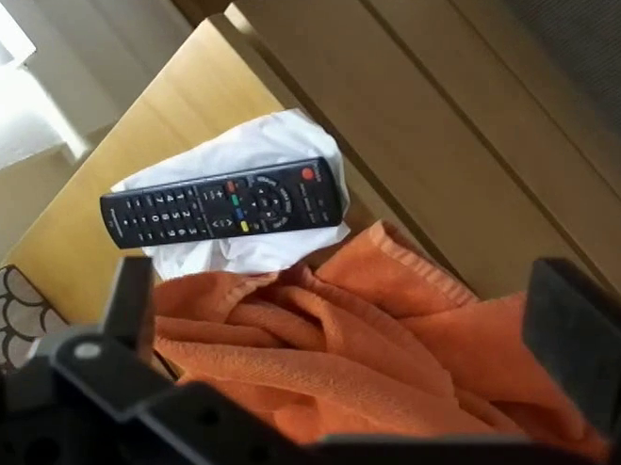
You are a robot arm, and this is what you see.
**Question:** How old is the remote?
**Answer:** Can't tell from the photo.

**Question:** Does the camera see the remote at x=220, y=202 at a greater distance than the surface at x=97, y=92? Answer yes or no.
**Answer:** No.

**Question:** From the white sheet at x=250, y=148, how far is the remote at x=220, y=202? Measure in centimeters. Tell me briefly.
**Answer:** Estimated: 4.7 centimeters.

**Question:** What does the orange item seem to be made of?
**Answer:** It seems to be made of soft, fuzzy fabric, like terry cloth.

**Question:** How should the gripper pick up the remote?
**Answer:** Grip it gently across its narrow sides near the middle, avoiding pressing the buttons.

